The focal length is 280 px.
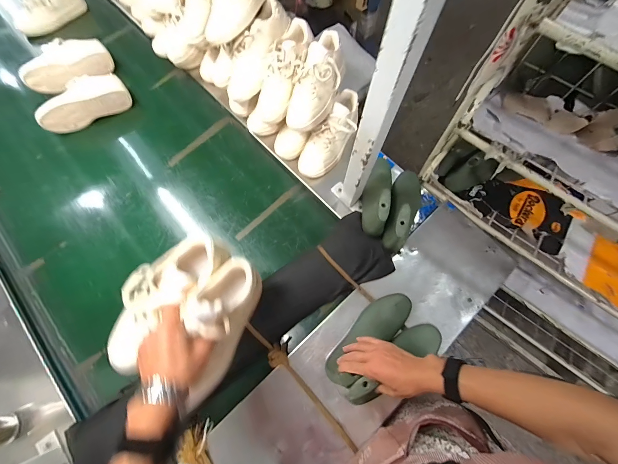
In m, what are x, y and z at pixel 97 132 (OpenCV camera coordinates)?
(-0.701, -0.329, 0.917)

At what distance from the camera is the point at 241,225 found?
2.635 ft

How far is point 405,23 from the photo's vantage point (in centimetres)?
30.4

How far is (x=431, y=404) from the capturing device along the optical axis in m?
0.601

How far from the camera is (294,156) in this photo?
800mm

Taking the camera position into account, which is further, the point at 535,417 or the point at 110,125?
the point at 110,125

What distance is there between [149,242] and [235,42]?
1.946ft

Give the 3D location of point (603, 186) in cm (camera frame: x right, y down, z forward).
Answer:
(59.8, -9.3, 56.1)

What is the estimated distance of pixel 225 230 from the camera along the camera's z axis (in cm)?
79.6

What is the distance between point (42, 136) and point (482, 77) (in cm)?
125.6

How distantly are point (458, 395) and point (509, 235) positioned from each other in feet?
1.738

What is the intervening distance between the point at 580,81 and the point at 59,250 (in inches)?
54.21

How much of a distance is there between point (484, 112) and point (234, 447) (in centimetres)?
97.1

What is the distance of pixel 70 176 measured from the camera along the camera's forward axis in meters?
0.861

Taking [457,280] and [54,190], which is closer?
[457,280]

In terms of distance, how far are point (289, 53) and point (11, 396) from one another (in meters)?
1.105

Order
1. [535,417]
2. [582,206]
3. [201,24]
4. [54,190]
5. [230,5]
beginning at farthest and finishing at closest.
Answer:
[54,190]
[201,24]
[230,5]
[582,206]
[535,417]

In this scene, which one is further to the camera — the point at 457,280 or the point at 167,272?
the point at 457,280

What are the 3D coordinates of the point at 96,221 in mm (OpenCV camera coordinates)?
(-614, -32, 802)

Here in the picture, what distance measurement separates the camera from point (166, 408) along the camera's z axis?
1.063 ft

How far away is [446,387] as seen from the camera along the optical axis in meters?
0.430

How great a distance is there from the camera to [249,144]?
87.6cm

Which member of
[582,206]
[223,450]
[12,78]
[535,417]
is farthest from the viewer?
[12,78]
